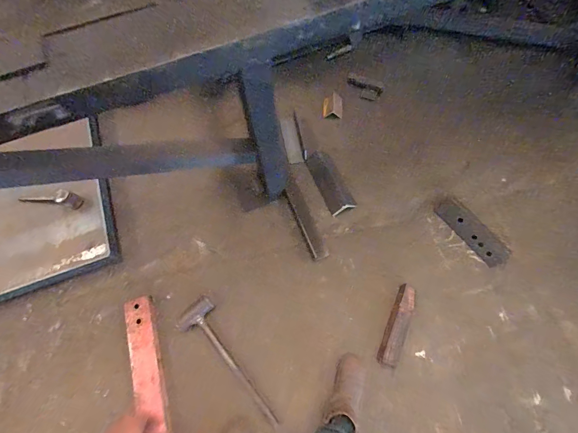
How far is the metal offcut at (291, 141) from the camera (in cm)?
154.4
